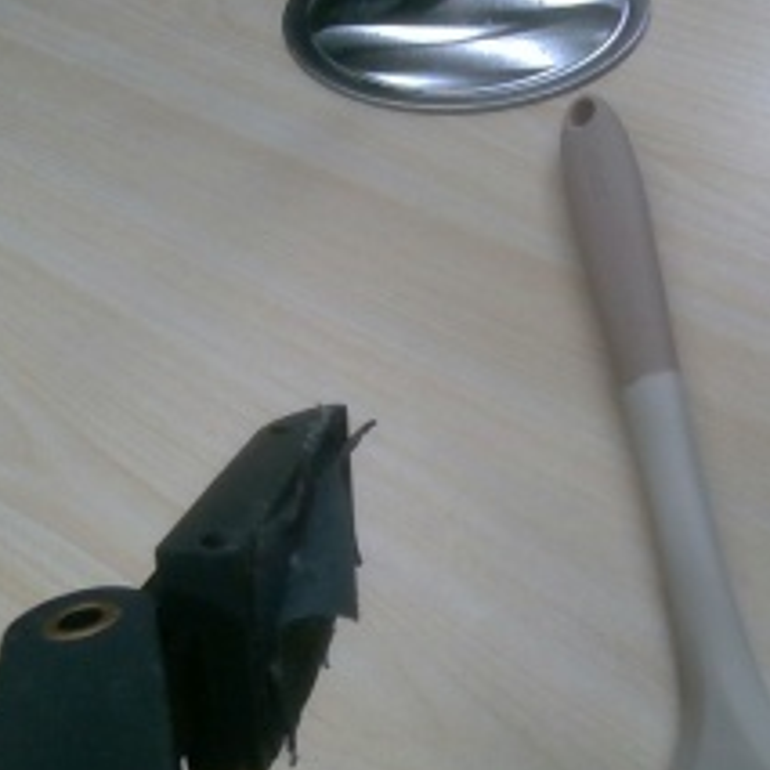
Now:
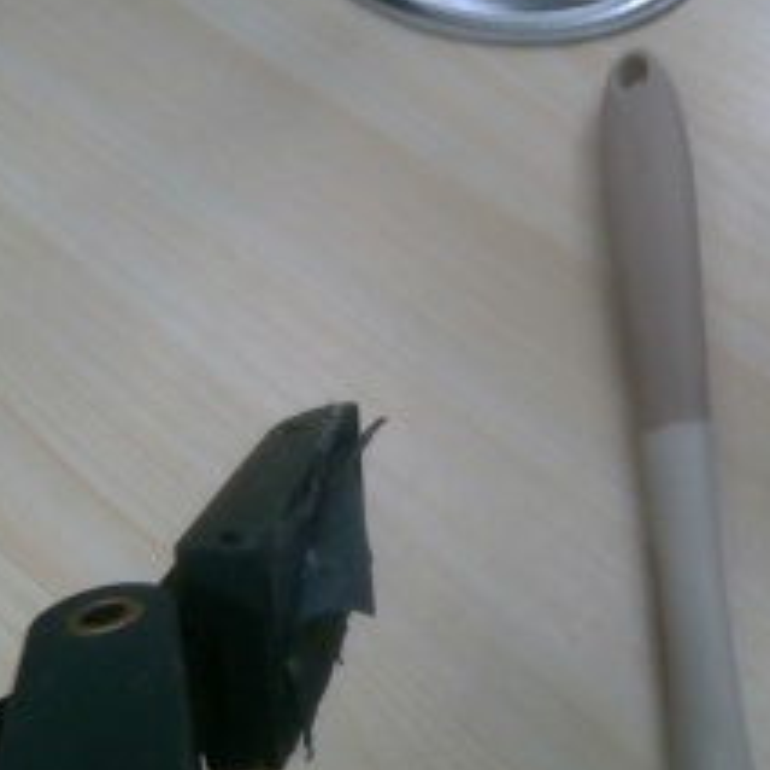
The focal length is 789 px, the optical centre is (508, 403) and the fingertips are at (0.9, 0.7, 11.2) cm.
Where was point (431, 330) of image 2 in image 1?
[434, 338]
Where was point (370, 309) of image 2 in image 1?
[380, 327]
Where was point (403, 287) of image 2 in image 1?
[406, 307]
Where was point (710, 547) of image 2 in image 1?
[693, 478]
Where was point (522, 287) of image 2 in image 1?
[509, 294]
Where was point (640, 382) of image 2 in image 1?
[614, 350]
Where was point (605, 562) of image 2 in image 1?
[608, 508]
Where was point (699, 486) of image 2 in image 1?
[677, 427]
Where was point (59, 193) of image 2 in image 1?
[116, 273]
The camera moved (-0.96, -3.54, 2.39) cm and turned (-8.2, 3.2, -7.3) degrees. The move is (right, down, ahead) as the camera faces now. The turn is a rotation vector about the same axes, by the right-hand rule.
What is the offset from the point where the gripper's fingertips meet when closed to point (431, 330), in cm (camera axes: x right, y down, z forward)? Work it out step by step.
Match in image 1: (434, 338)
Lens distortion: small
Corrected for the turn = (434, 338) rotated by (8.2, -3.2, 7.3) degrees = (404, 209)
Parallax in y = 209 - 330 = -121 px
Pixels from centre = 209 - 403 = -194 px
Depth = (focal length · move down - pixels from centre · move ahead) / parallax = (789 · (-3.54) - (-194) · 2.39) / (-121) = (-2793.06 - (-463.66)) / (-121) = -2329.4 / (-121) = 19.3 cm
Right of the camera = (x - centre x) · depth / focal length = (431 - 508) · 19.3 / 789 = -1.9 cm
Down from the camera = (y - centre y) · depth / focal length = (330 - 403) · 19.3 / 789 = -1.8 cm
From the fingertips = (right, down, depth) - fingertips = (-1.9, -1.8, 19.3) - (0.9, 0.7, 11.2) = (-2.8, -2.5, 8.1) cm
Between the fingers? no
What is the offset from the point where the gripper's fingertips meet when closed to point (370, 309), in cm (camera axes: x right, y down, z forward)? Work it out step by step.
Match in image 1: (380, 327)
Lens distortion: small
Corrected for the turn = (380, 327) rotated by (8.2, -3.2, 7.3) degrees = (349, 190)
Parallax in y = 190 - 309 = -119 px
Pixels from centre = 190 - 403 = -213 px
Depth = (focal length · move down - pixels from centre · move ahead) / parallax = (789 · (-3.54) - (-213) · 2.39) / (-119) = (-2793.06 - (-509.07)) / (-119) = -2283.99 / (-119) = 19.2 cm
Right of the camera = (x - centre x) · depth / focal length = (370 - 508) · 19.2 / 789 = -3.4 cm
Down from the camera = (y - centre y) · depth / focal length = (309 - 403) · 19.2 / 789 = -2.3 cm
From the fingertips = (right, down, depth) - fingertips = (-3.4, -2.3, 19.2) - (0.9, 0.7, 11.2) = (-4.3, -3.0, 8.0) cm
Between the fingers? no
